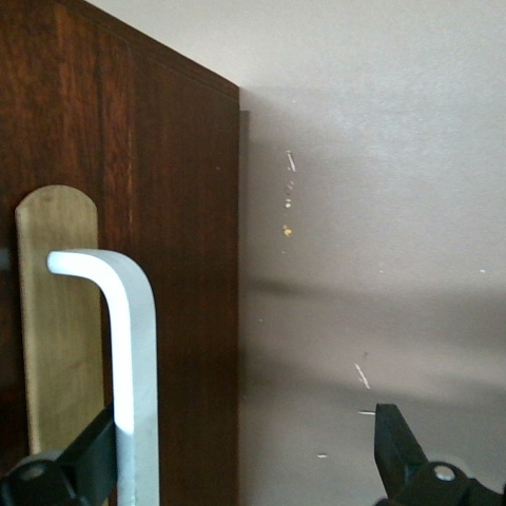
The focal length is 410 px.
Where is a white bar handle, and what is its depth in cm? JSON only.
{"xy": [122, 281], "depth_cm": 12.3}
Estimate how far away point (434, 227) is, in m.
0.230
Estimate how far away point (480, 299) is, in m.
0.226
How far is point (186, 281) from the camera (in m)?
0.219
